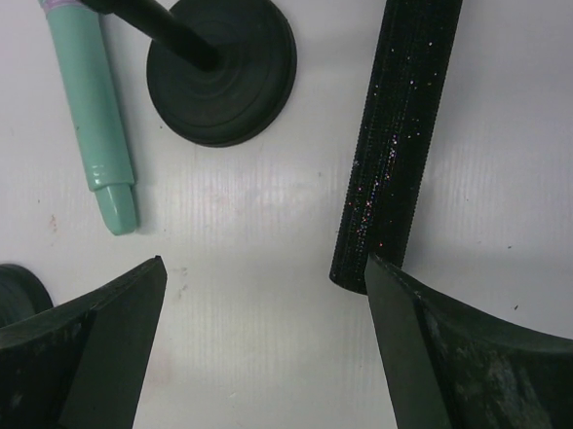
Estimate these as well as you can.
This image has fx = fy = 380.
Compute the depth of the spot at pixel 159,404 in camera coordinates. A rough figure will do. 0.29 m, roughly.
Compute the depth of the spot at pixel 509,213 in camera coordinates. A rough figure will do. 0.22 m, roughly.
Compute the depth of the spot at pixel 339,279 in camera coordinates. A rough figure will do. 0.21 m, roughly.
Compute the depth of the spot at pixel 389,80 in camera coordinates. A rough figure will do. 0.20 m, roughly.
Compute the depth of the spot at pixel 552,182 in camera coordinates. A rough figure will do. 0.21 m, roughly.
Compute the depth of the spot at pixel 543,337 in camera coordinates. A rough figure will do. 0.07 m, roughly.
